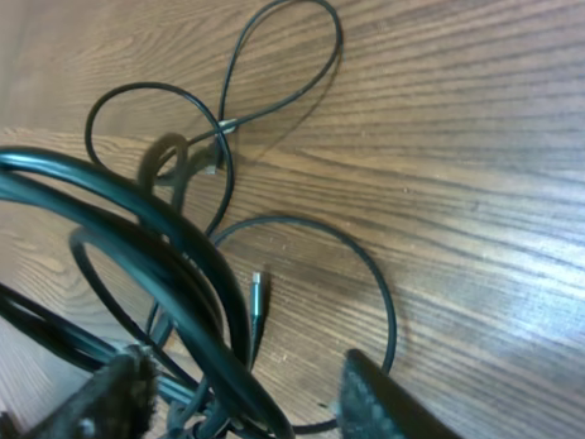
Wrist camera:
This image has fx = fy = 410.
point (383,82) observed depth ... 25.4 cm
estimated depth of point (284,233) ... 27.6 cm
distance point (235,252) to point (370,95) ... 14.1 cm
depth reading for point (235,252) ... 30.0 cm
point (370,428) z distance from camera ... 7.3 cm
